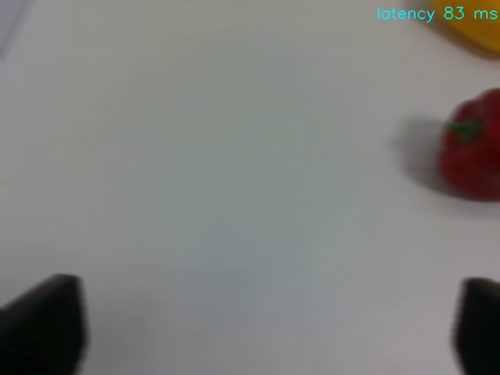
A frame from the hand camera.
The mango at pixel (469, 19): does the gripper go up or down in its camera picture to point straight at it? In the camera picture, the jaws need to travel toward the mango at pixel (469, 19) by going up.
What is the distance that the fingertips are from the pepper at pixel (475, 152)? Distance from the claw tips to the pepper at pixel (475, 152) is estimated at 28.3 cm.
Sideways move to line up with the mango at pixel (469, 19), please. Lining my fingers up with the mango at pixel (469, 19) takes a sideways move of 19.3 cm to the right.
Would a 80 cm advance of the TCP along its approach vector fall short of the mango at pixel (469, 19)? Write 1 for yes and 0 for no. 0
